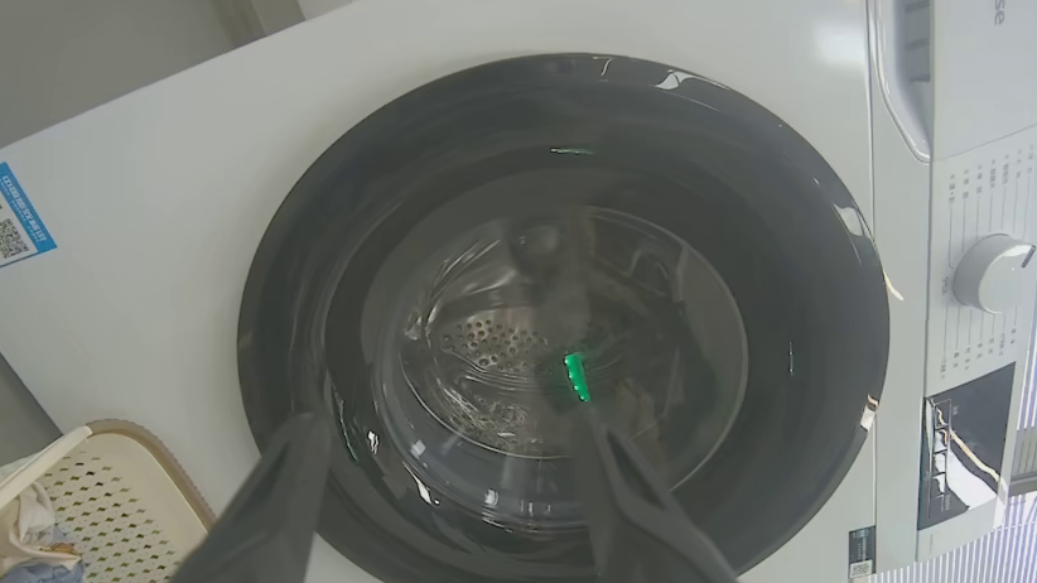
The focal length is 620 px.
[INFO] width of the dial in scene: 0.055 metres.
